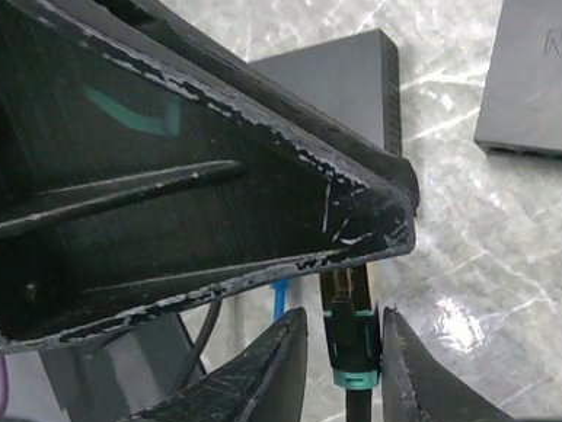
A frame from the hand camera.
Which one is farther, camera-wise: pixel (x=109, y=76) or pixel (x=449, y=115)?
Pixel (x=449, y=115).
Any idea how far pixel (x=427, y=224) is from pixel (x=15, y=377)?
34.5 centimeters.
Distance, pixel (x=319, y=313) to pixel (x=73, y=379)?
20.5 centimeters.
What is the distance between pixel (x=109, y=76) and pixel (x=449, y=115), measured point to point?
22.7 centimeters.
What's the range from the camera to pixel (x=427, y=224)?
29.7 centimeters.
